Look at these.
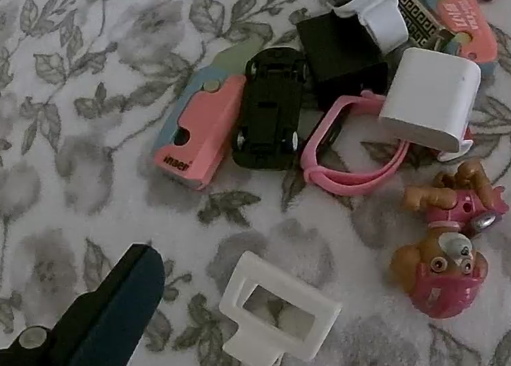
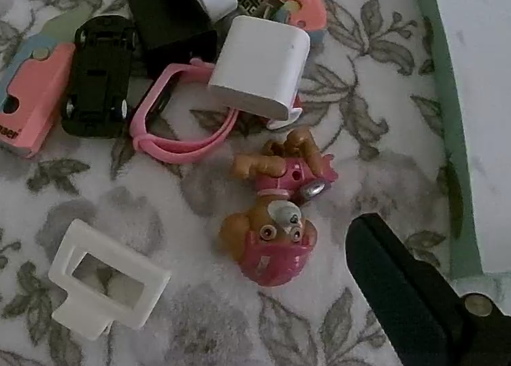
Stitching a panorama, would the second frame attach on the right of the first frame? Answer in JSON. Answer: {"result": "yes"}
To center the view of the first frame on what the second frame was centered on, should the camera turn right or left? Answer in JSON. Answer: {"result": "right"}
